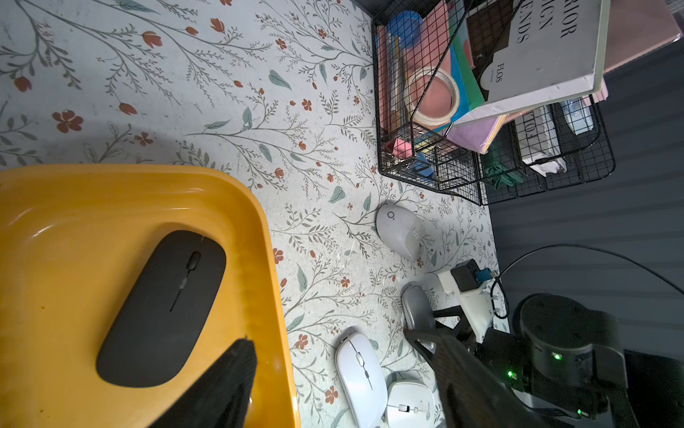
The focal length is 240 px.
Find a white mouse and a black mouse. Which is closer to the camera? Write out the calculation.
White mouse: pixel (397, 223), depth ≈ 37.1 cm
Black mouse: pixel (155, 330), depth ≈ 17.4 cm
Comparison: 17.4 < 37.1
Answer: black mouse
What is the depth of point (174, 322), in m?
0.182
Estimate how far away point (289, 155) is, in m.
0.304
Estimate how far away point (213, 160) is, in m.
0.246
